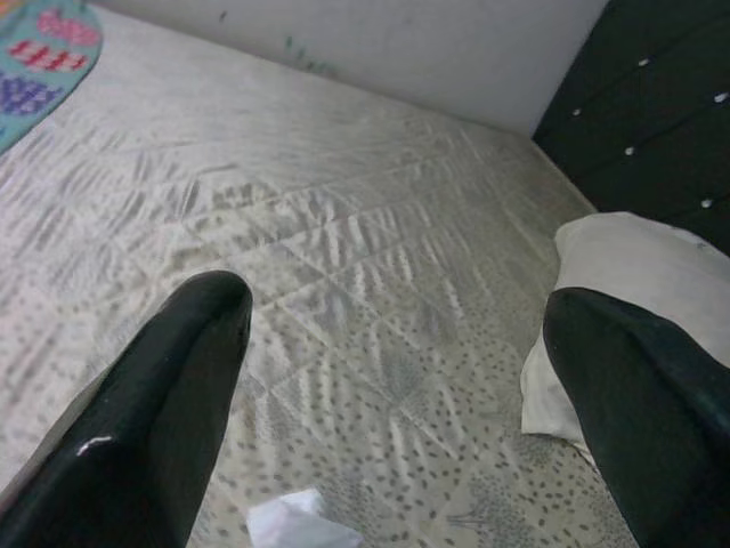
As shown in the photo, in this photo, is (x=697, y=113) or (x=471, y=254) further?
(x=697, y=113)

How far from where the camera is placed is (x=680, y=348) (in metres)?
0.07

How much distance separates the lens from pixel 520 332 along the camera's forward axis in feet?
2.31

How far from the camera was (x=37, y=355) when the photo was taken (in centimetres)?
42.8

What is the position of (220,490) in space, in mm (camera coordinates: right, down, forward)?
(-124, 180, 389)

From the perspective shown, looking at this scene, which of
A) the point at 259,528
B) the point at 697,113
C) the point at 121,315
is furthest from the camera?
the point at 697,113

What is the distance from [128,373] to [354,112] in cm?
120.9

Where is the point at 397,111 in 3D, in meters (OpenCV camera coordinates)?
(0.082, -0.467, 1.315)

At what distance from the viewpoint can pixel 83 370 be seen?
43.2cm

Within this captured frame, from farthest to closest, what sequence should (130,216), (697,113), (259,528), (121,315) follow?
(697,113) → (130,216) → (121,315) → (259,528)

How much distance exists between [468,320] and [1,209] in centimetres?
61.6

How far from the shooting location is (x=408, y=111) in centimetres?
135.0

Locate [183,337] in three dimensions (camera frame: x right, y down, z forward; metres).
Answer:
(-0.029, 0.009, 0.071)

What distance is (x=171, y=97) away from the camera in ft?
3.00

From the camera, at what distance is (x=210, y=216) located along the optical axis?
671mm

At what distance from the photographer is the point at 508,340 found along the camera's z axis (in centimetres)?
67.9

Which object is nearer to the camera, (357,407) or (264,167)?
(357,407)

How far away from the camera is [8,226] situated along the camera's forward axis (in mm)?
533

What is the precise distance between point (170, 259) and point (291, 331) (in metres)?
0.18

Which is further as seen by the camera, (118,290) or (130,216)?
(130,216)

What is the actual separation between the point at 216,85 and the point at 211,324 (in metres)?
1.10

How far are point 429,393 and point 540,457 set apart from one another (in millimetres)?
144

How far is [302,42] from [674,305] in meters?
1.16
